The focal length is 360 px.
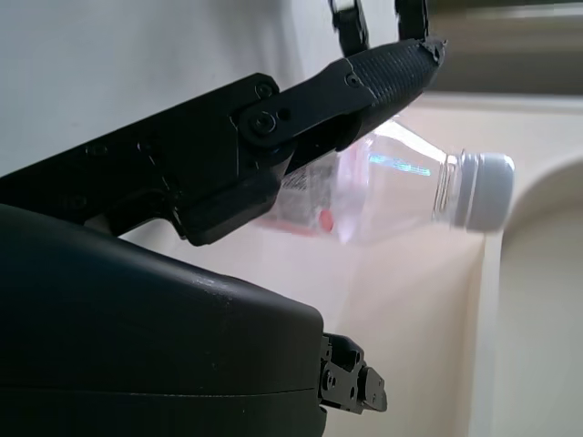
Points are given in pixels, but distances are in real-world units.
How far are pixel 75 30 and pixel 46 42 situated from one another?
13 mm

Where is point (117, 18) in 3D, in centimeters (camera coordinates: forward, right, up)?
(15.3, -7.8, 8.6)

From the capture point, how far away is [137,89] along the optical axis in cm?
16.8

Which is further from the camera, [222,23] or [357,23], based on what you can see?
[357,23]

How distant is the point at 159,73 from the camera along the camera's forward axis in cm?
17.9

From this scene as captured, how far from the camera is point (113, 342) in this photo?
5.2cm

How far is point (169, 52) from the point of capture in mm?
183

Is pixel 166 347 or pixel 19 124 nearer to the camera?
pixel 166 347

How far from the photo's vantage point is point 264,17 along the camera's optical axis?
256 mm

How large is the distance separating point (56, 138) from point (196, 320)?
118 mm

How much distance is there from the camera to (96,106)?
15.0 cm

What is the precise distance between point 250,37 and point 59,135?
156 millimetres

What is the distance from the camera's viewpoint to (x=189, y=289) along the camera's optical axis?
6.1cm

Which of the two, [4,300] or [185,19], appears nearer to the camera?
[4,300]

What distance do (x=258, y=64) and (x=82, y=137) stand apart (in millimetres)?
151

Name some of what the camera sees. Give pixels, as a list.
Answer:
- bottle [410, 187]

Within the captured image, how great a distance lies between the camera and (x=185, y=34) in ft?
0.624

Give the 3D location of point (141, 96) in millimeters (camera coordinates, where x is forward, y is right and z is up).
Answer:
(171, -76, 59)
